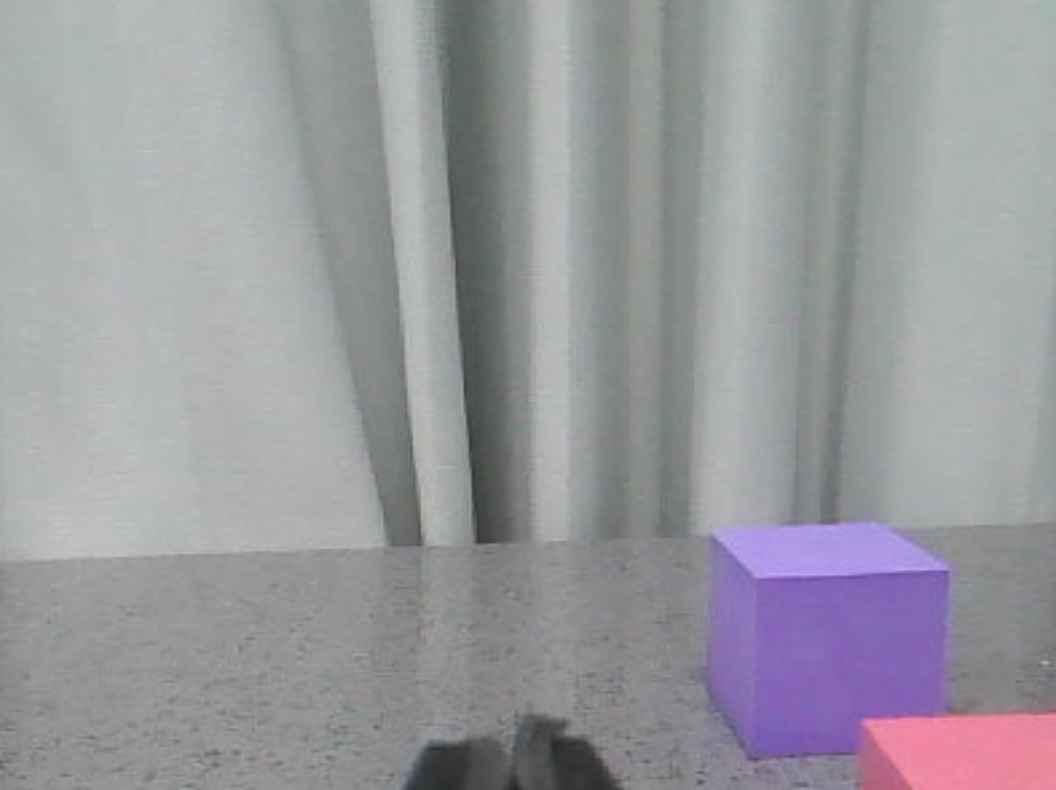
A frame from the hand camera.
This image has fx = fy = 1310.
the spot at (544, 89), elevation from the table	0.222 m
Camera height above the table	0.177 m
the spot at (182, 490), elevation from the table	0.032 m
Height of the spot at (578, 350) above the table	0.097 m
